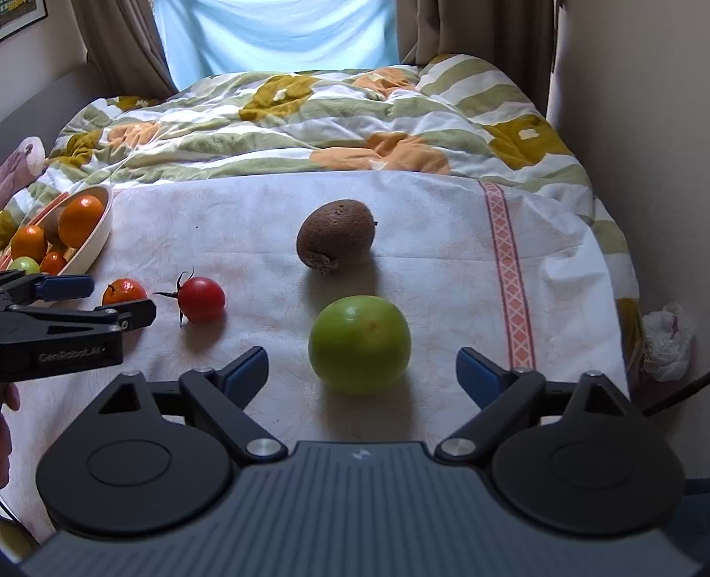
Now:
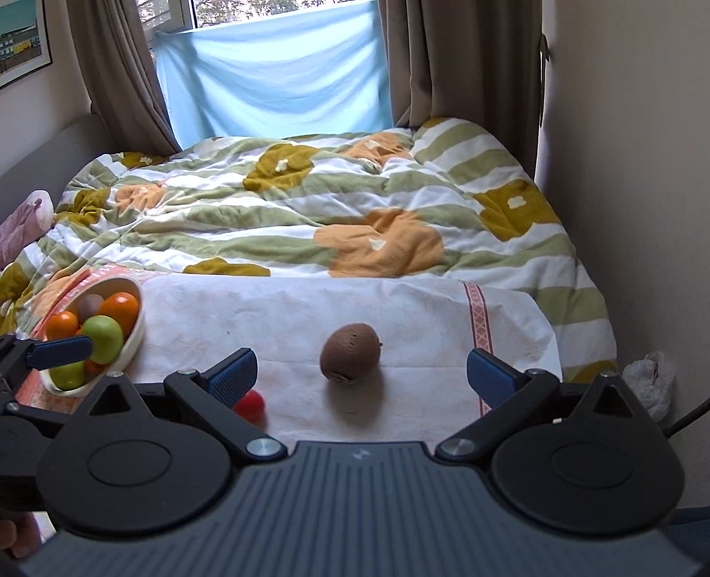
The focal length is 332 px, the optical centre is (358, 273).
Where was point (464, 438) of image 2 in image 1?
on the gripper
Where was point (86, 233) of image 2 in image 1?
[77, 174]
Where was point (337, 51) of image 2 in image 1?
out of view
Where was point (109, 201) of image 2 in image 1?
[101, 141]
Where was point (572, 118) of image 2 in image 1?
[586, 63]
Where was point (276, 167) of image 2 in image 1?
[274, 97]
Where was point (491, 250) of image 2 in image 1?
[502, 177]
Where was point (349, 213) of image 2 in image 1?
[349, 137]
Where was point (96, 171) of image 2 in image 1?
[90, 115]
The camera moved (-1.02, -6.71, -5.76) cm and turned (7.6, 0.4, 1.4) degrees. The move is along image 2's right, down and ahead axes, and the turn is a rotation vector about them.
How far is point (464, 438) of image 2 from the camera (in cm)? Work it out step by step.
Same point in image 1: it moves with the camera, so can't triangulate
Estimated depth ≈ 6.0 cm
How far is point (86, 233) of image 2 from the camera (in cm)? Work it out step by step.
Same point in image 1: (77, 174)
Lens distortion: too large to triangulate
Estimated depth ≈ 87.4 cm
